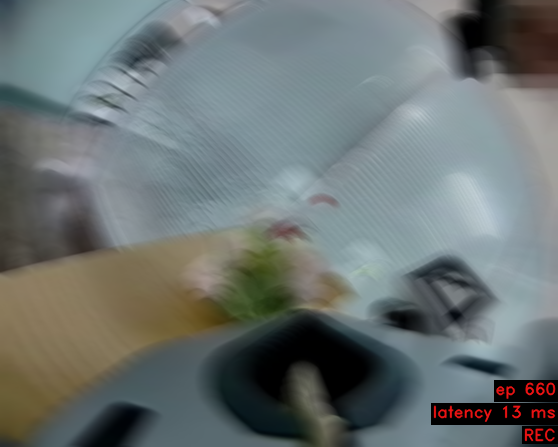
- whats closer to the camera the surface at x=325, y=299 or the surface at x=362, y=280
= surface at x=325, y=299
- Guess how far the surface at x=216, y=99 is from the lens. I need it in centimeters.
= 59.0
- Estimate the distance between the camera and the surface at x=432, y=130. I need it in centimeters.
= 48.0
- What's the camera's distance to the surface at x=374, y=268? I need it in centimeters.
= 56.0
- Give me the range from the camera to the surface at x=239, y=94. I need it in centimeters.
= 57.6
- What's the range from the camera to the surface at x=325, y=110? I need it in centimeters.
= 53.7
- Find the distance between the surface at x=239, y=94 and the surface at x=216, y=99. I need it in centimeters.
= 10.0
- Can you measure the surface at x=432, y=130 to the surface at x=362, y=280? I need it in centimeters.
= 71.4
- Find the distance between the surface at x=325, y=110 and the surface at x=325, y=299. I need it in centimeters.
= 65.1
